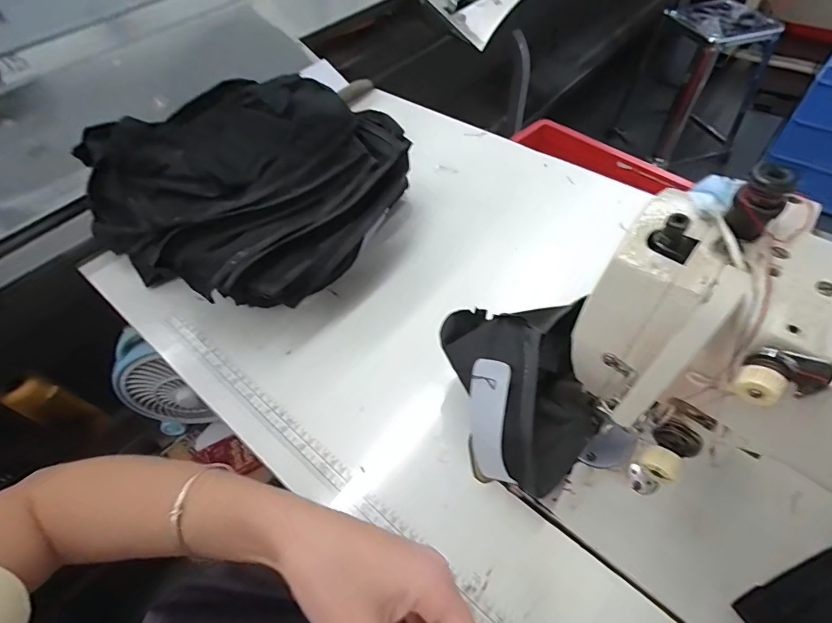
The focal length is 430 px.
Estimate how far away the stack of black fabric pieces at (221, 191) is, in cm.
47.8
